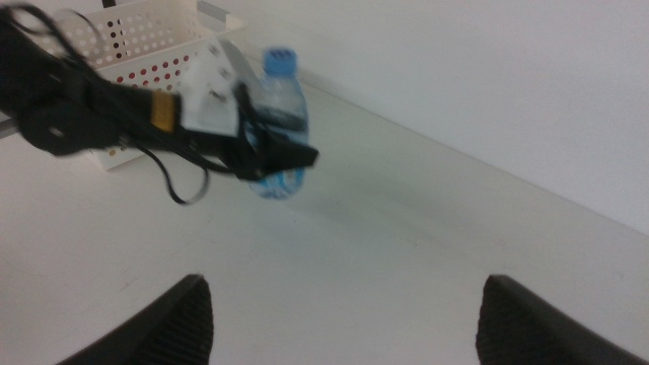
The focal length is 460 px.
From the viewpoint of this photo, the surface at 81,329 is 17.3 in away.
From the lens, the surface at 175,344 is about 3.7 in away.
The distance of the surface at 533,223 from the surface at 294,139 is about 12.8 in.
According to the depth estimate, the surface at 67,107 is 13.8 in from the camera.
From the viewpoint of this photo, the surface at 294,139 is 18.2 in away.
